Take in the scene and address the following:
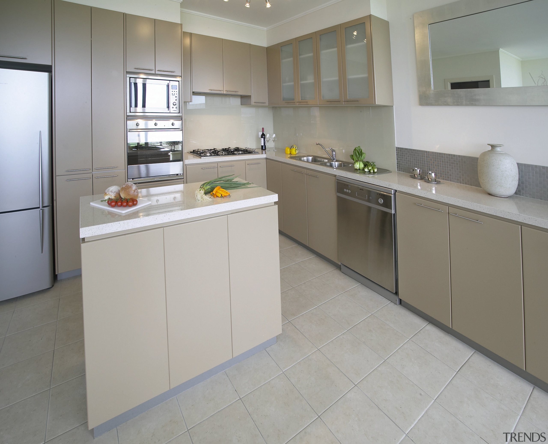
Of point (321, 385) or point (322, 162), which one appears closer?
point (321, 385)

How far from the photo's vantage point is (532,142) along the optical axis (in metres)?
2.08

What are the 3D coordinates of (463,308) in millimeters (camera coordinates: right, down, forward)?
(1234, 559, 2094)

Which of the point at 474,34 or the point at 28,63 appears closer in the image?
the point at 474,34

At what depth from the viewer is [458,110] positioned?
247cm

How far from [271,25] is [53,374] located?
177 inches

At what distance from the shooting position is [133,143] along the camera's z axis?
335cm

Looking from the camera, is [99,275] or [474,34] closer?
[99,275]

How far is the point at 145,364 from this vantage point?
1659 millimetres

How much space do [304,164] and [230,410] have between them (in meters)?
2.53

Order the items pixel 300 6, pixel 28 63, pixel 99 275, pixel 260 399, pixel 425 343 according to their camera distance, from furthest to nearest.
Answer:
pixel 300 6
pixel 28 63
pixel 425 343
pixel 260 399
pixel 99 275

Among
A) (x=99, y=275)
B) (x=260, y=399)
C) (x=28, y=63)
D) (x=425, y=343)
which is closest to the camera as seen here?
(x=99, y=275)

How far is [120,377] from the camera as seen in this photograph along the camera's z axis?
1.59 m

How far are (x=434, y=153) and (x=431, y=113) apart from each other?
0.33 meters

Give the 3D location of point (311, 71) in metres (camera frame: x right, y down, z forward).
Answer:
(0.42, -1.70, 3.65)

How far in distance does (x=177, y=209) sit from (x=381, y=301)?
1.89 meters

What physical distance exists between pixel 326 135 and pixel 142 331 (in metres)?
3.13

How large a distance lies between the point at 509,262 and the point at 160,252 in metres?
1.90

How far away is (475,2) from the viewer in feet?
7.29

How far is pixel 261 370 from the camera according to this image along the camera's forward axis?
1985mm

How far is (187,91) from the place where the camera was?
3.84 metres

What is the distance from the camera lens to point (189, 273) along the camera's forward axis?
5.74 feet

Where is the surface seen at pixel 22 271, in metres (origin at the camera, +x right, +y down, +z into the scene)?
(-2.20, 0.43, 2.83)
